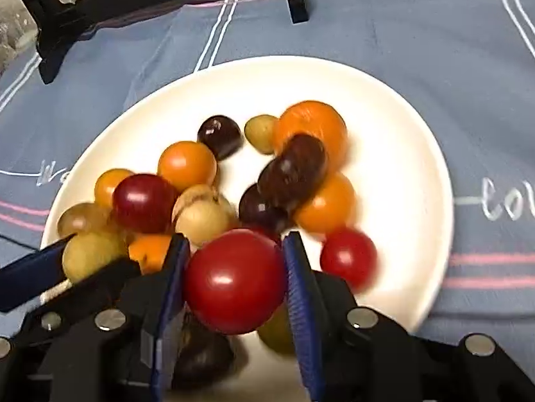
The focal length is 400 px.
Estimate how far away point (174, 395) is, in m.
0.165
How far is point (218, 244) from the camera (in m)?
0.110
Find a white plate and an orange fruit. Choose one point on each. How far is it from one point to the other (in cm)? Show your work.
White plate: at (394, 167), depth ≈ 22.0 cm
Orange fruit: at (315, 118), depth ≈ 22.6 cm
Difference across the image ≈ 5.6 cm
Depth difference = 22.6 − 22.0 = 0.6 cm
Total distance = √(difference across the image² + depth difference²) = √(5.6² + 0.6²) = 5.6 cm
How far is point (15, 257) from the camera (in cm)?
27.9
